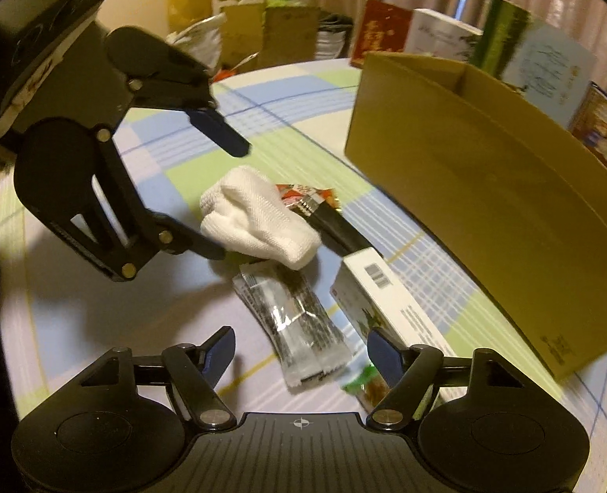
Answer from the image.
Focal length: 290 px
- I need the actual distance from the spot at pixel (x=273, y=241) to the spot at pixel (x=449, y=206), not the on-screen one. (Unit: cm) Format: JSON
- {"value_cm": 16.0}
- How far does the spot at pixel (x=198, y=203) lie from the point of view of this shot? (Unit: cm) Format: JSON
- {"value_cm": 25.0}
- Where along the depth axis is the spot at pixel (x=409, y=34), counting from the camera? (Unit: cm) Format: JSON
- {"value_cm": 42.7}
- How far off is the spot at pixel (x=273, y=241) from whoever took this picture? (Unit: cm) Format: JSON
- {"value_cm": 16.4}
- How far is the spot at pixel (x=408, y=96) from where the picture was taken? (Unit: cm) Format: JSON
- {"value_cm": 21.4}
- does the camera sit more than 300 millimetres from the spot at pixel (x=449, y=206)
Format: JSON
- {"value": false}
